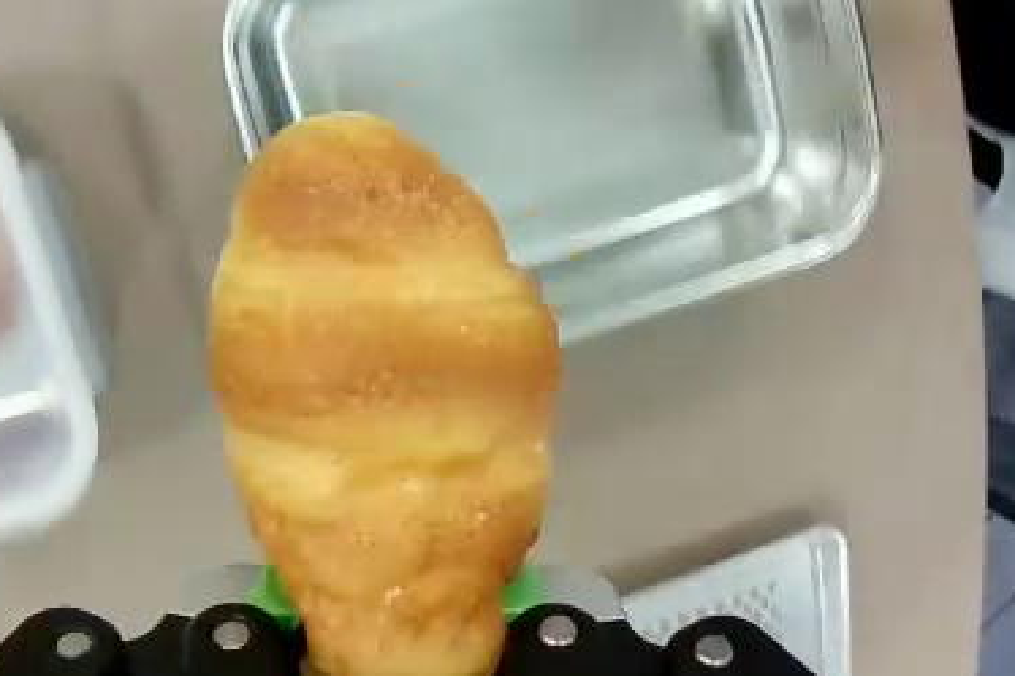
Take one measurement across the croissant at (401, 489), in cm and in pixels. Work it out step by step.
Actual size ≈ 3.5 cm
Endpoints: (236, 482), (545, 496)
Size in the image = sqrt((545 - 236)^2 + (496 - 482)^2) = 309 px
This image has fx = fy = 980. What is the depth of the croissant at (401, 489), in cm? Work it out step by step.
Depth = focal length * actual size / size in the image = 980 * 3.5 / 309 = 11.1 cm
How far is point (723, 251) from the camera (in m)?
0.295
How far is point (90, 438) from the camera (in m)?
0.269
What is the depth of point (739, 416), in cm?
35.5
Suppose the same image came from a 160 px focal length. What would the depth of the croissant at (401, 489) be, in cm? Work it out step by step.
Depth = focal length * actual size / size in the image = 160 * 3.5 / 309 = 1.8 cm
